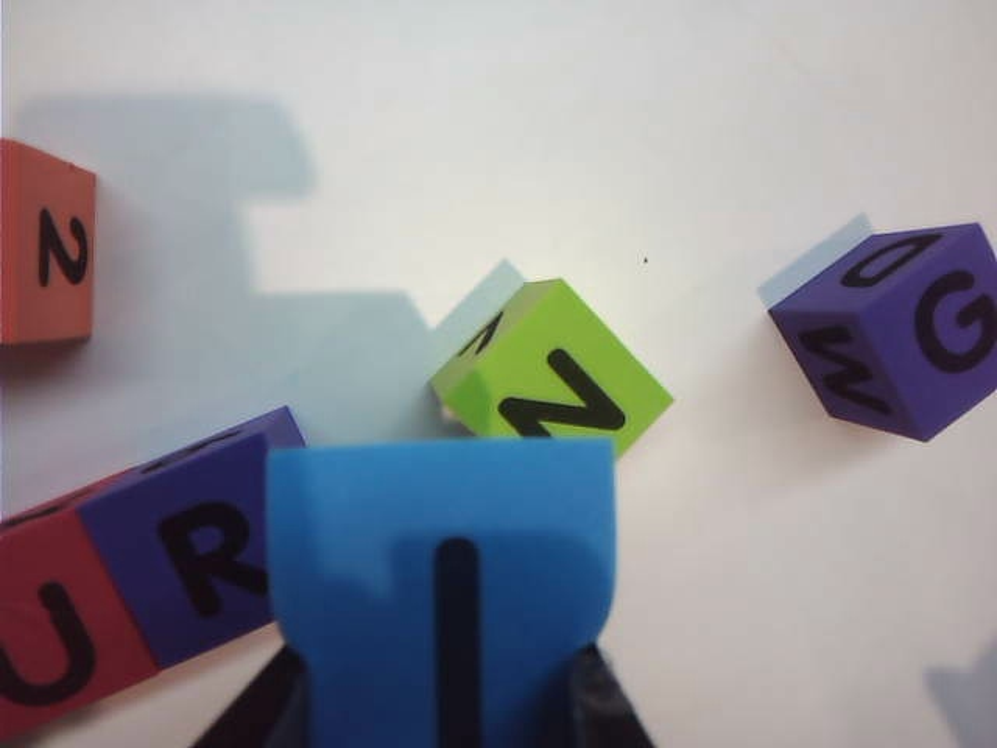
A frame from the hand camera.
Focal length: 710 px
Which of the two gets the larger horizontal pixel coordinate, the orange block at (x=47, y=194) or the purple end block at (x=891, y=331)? the purple end block
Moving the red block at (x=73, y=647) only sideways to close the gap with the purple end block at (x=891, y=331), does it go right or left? right
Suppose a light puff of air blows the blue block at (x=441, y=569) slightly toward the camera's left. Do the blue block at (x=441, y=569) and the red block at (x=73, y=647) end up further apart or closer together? closer together
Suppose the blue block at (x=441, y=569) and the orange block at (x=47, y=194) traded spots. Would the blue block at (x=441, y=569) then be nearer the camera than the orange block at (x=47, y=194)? no
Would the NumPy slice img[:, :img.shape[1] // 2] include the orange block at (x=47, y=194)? yes
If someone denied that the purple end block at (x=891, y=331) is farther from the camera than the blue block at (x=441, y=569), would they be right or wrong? wrong
